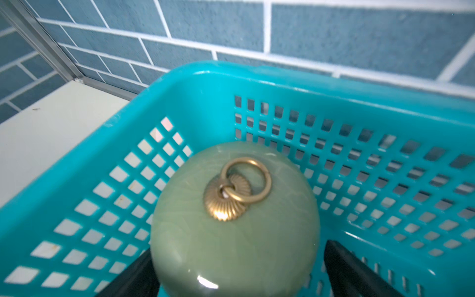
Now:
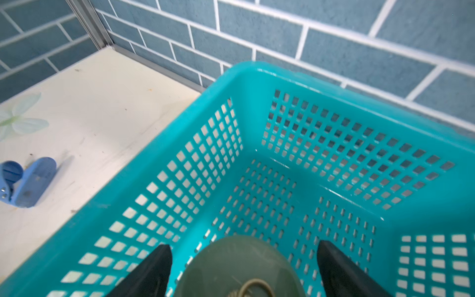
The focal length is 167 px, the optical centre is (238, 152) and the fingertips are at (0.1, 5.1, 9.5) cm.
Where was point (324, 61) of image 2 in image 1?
[302, 47]
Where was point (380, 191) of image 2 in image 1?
[421, 231]
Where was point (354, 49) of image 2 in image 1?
[342, 20]
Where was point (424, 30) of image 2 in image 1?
out of view
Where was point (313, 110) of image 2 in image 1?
[293, 118]
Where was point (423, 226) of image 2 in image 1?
out of view
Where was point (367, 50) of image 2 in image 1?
[362, 16]
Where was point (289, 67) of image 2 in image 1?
[260, 65]
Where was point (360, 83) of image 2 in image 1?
[360, 70]
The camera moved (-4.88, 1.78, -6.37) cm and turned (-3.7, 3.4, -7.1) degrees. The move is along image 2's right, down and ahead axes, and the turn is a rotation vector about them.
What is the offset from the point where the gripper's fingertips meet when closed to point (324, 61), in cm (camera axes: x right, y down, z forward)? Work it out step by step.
In image 1: (302, 47)
Lens distortion: small
With the camera's turn undone = (302, 47) rotated by (3.7, -3.4, 7.1) degrees = (307, 42)
Disparity in y = 42 - 61 = -19 px
Pixels from centre = 42 - 152 = -110 px
Depth = (focal length · move down - pixels from centre · move ahead) / disparity = (167 · 1.78 - (-110) · (-6.37)) / (-19) = (297.26 - 700.7) / (-19) = -403.44 / (-19) = 21.2 cm
Right of the camera ≈ 10.9 cm
Down from the camera ≈ -10.8 cm
Offset = (right, down, depth) - fingertips = (10.9, -10.8, 21.2) - (0.1, 5.1, 9.5) = (10.8, -15.9, 11.7) cm
Would closing now pinch that exact spot? no
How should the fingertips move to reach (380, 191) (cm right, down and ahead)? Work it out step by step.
In image 1: (421, 231)
Lens distortion: small
With the camera's turn undone = (421, 231) rotated by (3.7, -3.4, 7.1) degrees = (386, 233)
Disparity in y = 233 - 191 = 42 px
Pixels from centre = 233 - 152 = 81 px
Depth = (focal length · move down - pixels from centre · move ahead) / disparity = (167 · 1.78 - 81 · (-6.37)) / 42 = (297.26 - (-515.97)) / 42 = 813.23 / 42 = 19.4 cm
Right of the camera ≈ 16.6 cm
Down from the camera ≈ 4.3 cm
Offset = (right, down, depth) - fingertips = (16.6, 4.3, 19.4) - (0.1, 5.1, 9.5) = (16.5, -0.8, 9.9) cm
Would closing now pinch that exact spot? no
